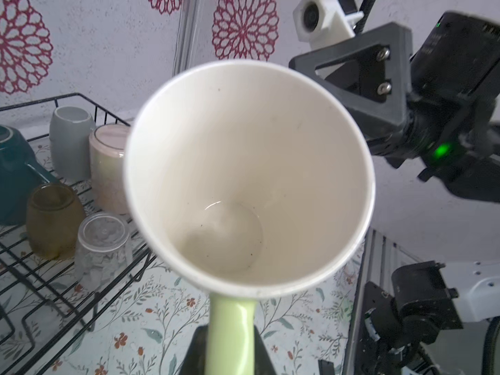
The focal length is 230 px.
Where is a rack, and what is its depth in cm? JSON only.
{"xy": [2, 301], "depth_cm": 28.2}
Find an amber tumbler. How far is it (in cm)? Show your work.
Pixel: (55, 209)
Opposite edges: (53, 259), (58, 183)
Size in pixels = √((58 − 53)² + (259 − 183)²) = 76 px
Real size ≈ 10.1 cm
Distance = focal length × real size / size in pixels = 230 × 10.1 / 76 = 30.6 cm
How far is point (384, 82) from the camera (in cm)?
14.1
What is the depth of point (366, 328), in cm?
41.2
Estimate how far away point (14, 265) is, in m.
0.31
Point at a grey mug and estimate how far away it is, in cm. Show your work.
Pixel: (73, 124)
Opposite edges: (67, 179), (74, 107)
Size in pixels = √((74 − 67)² + (179 − 107)²) = 72 px
Real size ≈ 11.7 cm
Distance = focal length × real size / size in pixels = 230 × 11.7 / 72 = 37.4 cm
